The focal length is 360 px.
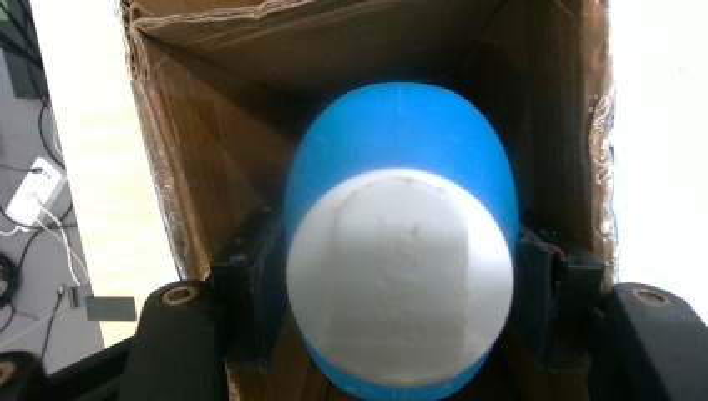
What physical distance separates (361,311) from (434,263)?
0.016 metres

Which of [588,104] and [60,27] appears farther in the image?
[60,27]

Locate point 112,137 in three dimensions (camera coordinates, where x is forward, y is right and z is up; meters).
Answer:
(0.277, -0.185, 0.048)

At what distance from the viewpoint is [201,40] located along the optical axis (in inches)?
3.42

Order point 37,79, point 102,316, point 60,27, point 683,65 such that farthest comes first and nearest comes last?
point 37,79
point 102,316
point 60,27
point 683,65

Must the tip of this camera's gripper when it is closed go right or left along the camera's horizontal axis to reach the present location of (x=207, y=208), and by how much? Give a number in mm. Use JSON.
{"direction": "left", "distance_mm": 48}

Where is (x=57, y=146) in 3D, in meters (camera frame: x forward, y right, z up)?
(0.936, -0.770, 0.142)

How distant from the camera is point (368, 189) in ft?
0.207

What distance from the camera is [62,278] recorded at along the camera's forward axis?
0.996 m

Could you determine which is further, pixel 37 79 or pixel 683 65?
pixel 37 79

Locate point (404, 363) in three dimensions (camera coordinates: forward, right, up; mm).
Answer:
(66, 10, -30)

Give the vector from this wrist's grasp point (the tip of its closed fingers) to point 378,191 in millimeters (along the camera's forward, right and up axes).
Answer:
(-50, -6, 8)

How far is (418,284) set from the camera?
0.208ft

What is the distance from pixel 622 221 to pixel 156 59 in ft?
0.865

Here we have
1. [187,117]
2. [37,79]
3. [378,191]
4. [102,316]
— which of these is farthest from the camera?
[37,79]

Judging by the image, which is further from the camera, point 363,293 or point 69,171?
point 69,171

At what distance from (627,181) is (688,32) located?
0.090 metres

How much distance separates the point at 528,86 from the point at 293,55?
2.78 inches

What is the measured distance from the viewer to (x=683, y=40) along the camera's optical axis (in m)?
0.209

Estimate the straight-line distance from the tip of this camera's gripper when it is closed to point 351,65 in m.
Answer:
0.069

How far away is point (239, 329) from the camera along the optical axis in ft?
0.226

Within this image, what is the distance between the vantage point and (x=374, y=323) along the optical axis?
0.214ft

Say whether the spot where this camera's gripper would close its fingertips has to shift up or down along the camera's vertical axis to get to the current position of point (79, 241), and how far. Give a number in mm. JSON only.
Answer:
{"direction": "down", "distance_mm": 104}

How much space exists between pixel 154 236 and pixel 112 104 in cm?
10.5

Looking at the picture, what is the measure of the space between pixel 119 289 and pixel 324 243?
0.306 meters

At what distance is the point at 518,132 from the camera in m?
0.112

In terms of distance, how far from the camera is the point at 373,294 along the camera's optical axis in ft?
0.211
